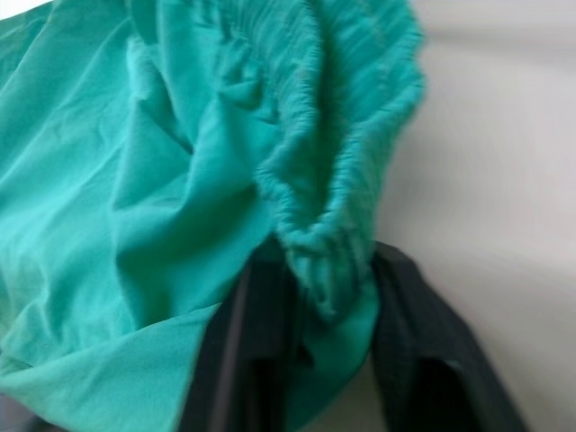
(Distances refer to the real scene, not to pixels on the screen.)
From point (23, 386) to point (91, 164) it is 3.4 in.
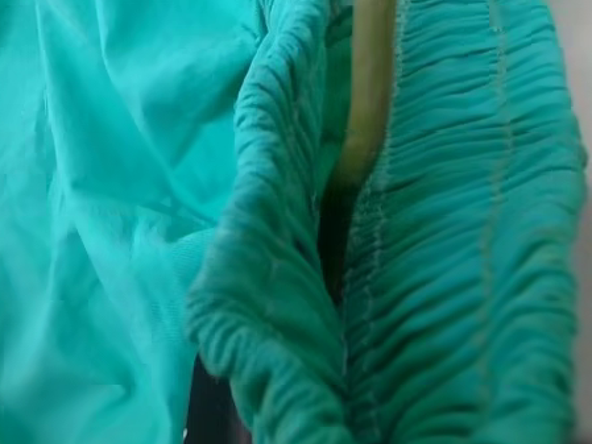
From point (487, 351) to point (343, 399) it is 1.0 in.
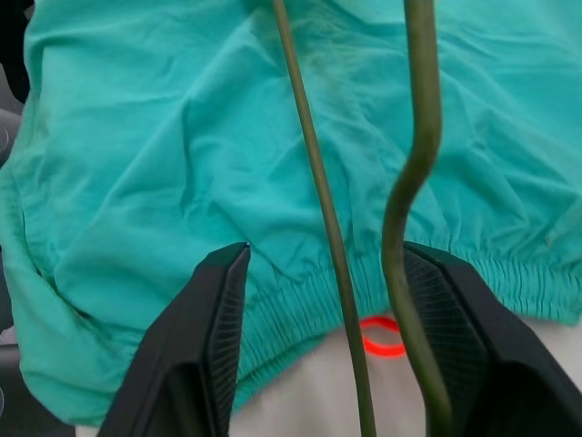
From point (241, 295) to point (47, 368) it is 4.0 in.
